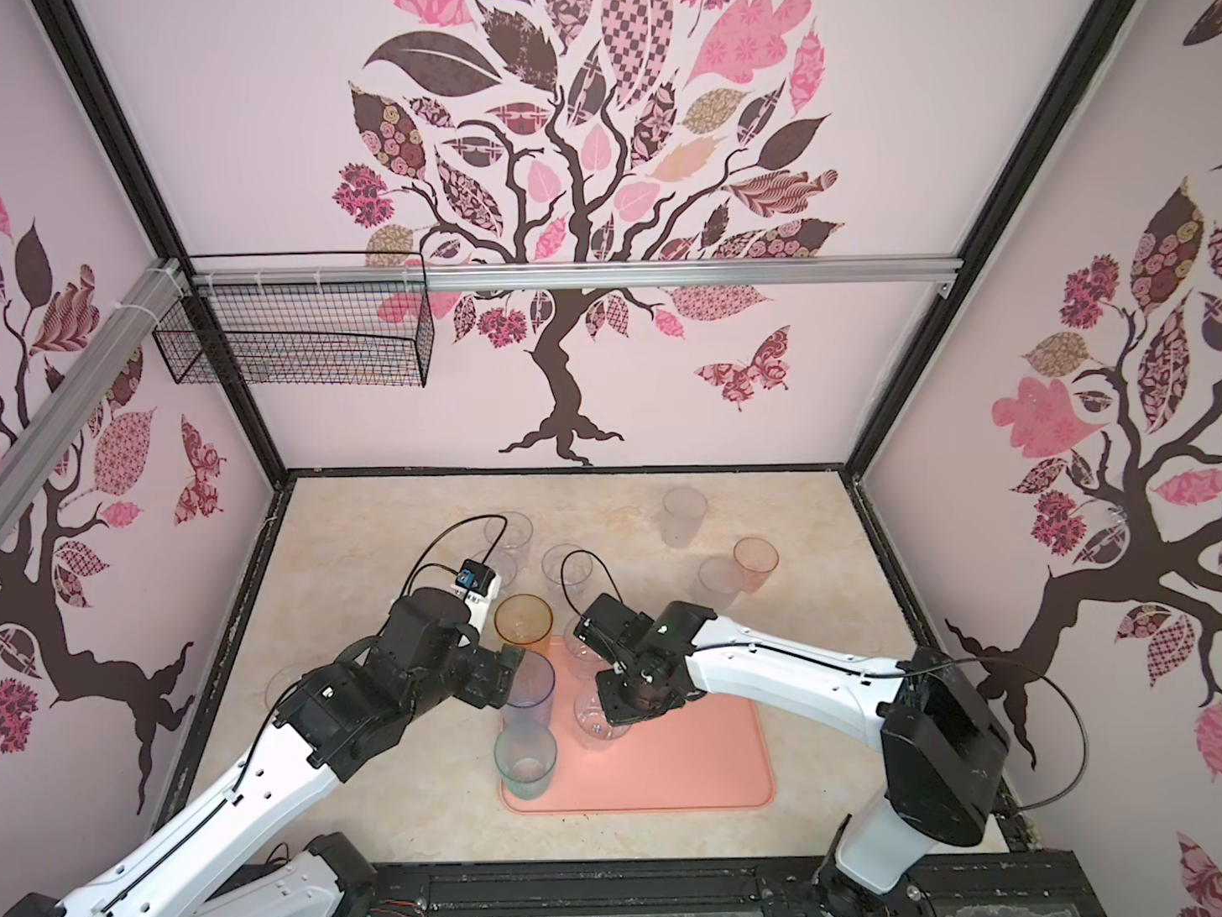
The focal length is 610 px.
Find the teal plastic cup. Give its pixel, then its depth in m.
(524, 756), 0.857 m
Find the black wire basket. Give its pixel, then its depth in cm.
(242, 320), 96.2 cm
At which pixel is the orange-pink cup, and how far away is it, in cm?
(750, 553), 101.5 cm
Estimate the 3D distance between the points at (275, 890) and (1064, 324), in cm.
112.9
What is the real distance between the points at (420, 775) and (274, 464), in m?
0.69
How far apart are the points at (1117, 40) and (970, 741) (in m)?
0.84
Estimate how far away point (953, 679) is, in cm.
47.0
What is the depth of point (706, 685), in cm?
58.9
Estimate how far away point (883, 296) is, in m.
1.03
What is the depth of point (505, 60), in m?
0.74
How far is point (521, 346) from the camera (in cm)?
107.2
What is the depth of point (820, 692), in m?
0.50
